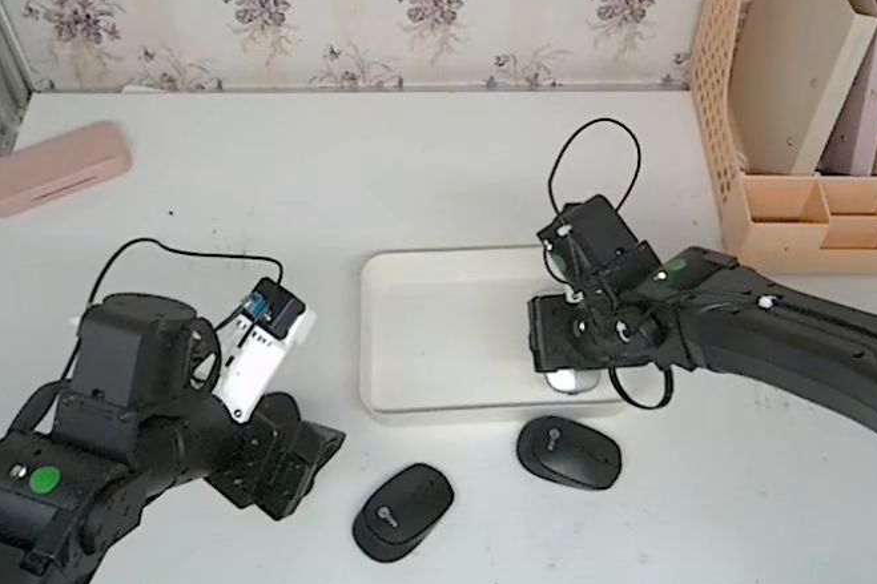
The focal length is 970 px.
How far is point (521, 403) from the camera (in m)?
0.939
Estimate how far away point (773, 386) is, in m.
0.619
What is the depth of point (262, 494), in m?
0.666
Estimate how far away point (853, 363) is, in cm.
54.3
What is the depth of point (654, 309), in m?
0.662
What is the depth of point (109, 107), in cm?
125.1
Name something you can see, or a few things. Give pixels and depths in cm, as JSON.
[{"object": "pink pencil case", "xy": [32, 173], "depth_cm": 111.5}, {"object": "pink folder", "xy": [857, 146], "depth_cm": 100.3}, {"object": "beige folder", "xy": [805, 13], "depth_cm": 100.3}]
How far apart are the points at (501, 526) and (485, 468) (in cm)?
5.4
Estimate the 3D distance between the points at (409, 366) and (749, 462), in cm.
34.0
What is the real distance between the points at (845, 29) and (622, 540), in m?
0.504
